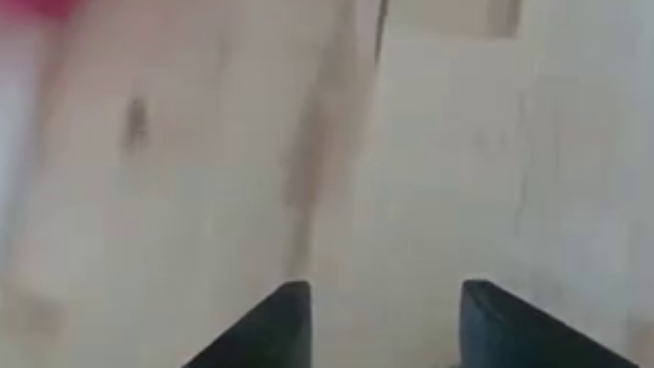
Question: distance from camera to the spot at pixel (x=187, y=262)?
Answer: It's 9.6in away.

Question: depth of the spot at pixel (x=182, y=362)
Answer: 9.4in from the camera.

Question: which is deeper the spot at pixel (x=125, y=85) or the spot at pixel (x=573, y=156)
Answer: Probably the spot at pixel (x=125, y=85).

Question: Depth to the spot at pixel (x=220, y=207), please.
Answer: It's 9.6in away.

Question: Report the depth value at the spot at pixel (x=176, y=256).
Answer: Somewhere near 9.7in.

